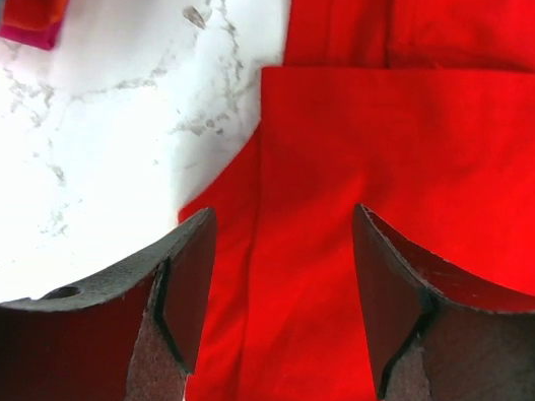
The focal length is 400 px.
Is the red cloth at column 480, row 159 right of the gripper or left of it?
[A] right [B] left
A
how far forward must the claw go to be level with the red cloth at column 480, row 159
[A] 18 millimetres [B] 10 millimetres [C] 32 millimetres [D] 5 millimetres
C
